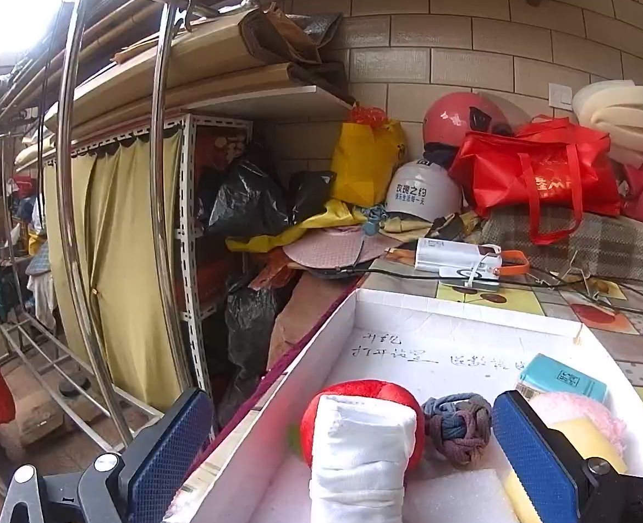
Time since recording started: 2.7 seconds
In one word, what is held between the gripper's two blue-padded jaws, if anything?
Nothing

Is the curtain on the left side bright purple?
No, the curtain is a yellowish khaki colour.

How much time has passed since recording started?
2.7 seconds have passed since recording started.

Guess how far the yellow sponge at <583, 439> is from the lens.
11.2 centimetres

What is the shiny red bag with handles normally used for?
It is used for carrying things.

